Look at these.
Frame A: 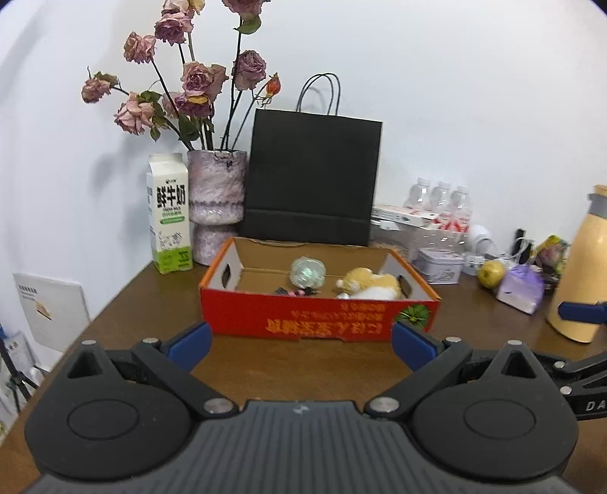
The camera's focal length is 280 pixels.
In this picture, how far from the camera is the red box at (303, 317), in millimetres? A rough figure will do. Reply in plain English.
Maybe 355 mm.

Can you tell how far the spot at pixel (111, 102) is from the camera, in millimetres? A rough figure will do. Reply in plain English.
Approximately 535 mm.

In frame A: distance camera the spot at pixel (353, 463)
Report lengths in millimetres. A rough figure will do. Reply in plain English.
It's about 41 mm away.

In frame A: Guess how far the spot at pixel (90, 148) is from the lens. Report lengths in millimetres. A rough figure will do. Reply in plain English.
I'd say 569 mm.

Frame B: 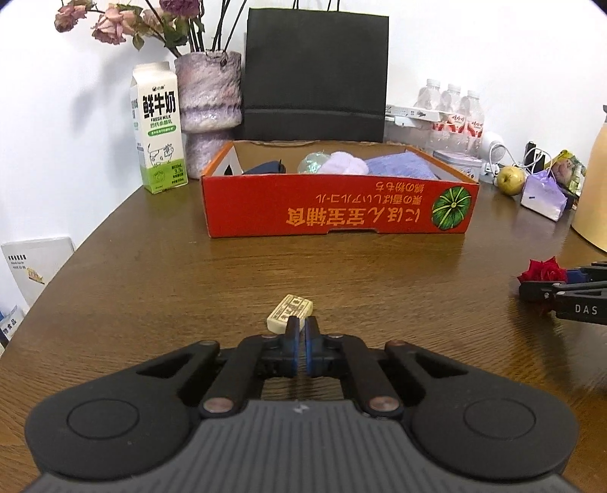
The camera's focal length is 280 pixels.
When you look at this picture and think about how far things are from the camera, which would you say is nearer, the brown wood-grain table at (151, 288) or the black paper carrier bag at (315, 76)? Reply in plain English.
The brown wood-grain table is nearer.

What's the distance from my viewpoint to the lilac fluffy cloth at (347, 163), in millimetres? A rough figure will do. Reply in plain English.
Around 333 mm.

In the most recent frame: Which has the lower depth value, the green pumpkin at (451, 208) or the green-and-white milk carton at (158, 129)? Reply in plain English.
The green pumpkin sits closer.

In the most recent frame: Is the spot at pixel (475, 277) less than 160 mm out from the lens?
No

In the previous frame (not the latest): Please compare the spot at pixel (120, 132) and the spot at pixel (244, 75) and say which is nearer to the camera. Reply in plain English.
Going with the spot at pixel (244, 75).

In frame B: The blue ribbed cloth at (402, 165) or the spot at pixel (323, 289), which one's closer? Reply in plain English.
That would be the spot at pixel (323, 289).

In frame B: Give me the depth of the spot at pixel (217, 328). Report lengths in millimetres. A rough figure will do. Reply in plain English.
I'd say 193 mm.

